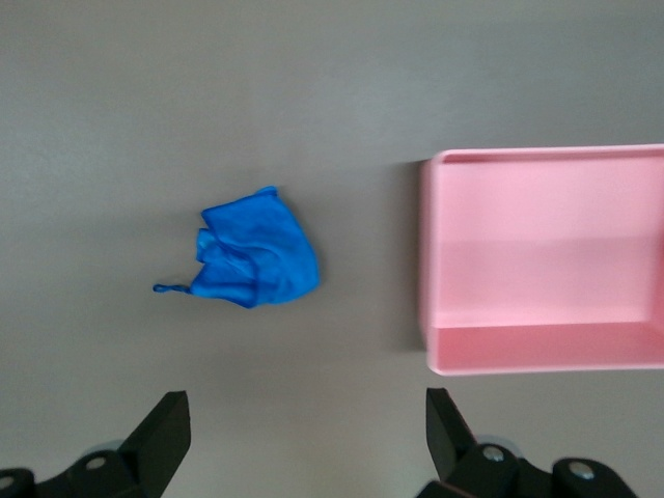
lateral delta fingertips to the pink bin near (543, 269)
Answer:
28.0 centimeters right
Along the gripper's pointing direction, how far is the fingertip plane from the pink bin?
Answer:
Approx. 34.5 centimeters
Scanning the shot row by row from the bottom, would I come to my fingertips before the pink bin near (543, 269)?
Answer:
Yes
